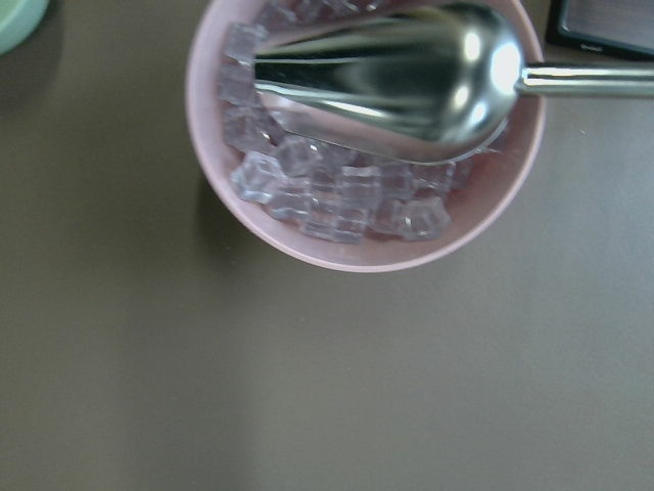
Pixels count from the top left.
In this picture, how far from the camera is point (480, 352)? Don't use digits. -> Thirty-seven centimetres
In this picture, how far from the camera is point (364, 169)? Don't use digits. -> Thirty centimetres
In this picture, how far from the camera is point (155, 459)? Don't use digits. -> Thirty-five centimetres
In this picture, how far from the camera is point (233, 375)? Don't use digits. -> Thirty-five centimetres
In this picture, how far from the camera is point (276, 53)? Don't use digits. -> Twenty-seven centimetres
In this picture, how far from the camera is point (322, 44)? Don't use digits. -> Twenty-six centimetres
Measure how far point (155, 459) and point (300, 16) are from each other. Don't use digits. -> Thirty-two centimetres
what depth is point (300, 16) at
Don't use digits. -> Twenty-nine centimetres
